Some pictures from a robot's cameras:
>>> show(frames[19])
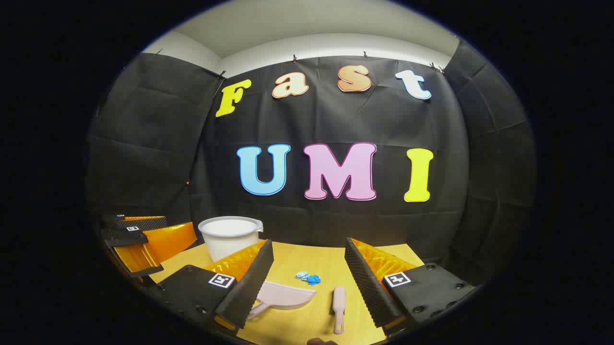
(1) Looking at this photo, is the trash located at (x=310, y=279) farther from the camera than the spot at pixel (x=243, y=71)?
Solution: No.
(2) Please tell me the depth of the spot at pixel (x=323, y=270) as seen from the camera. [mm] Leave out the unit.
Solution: 481
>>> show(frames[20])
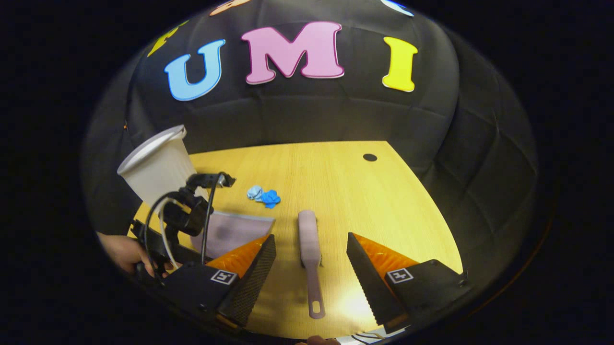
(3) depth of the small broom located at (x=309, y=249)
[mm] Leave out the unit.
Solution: 212
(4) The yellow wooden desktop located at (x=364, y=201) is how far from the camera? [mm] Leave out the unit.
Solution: 353
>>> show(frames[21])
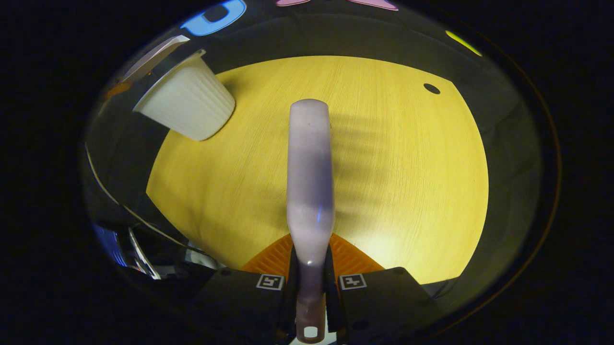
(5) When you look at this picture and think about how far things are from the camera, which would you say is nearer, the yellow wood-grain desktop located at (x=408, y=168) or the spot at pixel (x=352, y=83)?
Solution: yellow wood-grain desktop located at (x=408, y=168)
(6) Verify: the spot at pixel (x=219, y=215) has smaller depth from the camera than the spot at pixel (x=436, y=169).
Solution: No.
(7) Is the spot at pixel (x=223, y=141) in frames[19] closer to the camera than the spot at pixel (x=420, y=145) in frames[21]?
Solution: No.
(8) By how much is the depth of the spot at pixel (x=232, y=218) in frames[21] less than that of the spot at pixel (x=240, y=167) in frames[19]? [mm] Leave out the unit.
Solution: 604
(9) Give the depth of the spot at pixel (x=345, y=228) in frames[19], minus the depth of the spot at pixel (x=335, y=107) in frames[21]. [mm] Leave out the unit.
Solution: 471
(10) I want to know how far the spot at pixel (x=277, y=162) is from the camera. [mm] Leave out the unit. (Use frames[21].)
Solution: 227
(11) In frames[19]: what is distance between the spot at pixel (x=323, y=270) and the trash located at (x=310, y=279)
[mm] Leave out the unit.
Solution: 106
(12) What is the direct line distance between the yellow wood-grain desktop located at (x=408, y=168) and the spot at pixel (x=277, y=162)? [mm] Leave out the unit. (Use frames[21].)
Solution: 194
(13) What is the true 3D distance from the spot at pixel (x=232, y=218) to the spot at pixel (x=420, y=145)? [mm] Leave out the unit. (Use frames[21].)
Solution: 327
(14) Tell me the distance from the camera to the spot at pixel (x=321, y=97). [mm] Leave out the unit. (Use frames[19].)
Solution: 730
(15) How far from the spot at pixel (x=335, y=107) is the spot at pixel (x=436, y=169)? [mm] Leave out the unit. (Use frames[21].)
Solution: 199
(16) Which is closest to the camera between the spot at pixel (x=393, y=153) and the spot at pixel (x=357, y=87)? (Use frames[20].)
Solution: spot at pixel (x=357, y=87)
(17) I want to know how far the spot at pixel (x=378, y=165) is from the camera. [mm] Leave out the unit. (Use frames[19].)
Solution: 661
